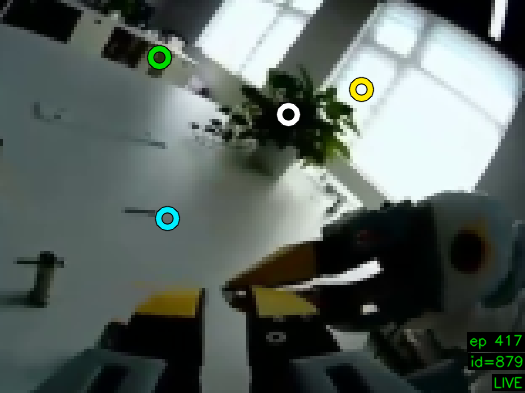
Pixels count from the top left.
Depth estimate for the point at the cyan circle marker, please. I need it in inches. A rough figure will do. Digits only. 15
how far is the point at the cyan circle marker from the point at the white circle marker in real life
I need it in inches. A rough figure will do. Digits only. 22
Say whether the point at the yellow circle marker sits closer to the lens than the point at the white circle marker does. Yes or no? no
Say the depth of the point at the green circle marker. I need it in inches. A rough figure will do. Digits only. 118
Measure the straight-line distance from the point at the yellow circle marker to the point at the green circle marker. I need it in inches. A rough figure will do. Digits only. 96
